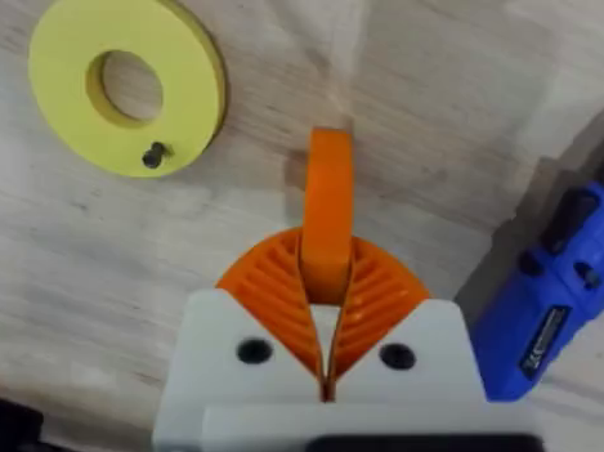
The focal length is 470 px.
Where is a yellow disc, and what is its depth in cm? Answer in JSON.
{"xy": [89, 27], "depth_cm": 20.8}
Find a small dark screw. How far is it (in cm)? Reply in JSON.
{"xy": [152, 160], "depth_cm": 22.4}
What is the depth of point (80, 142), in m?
0.235
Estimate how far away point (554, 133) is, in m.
0.237
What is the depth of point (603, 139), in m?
0.237
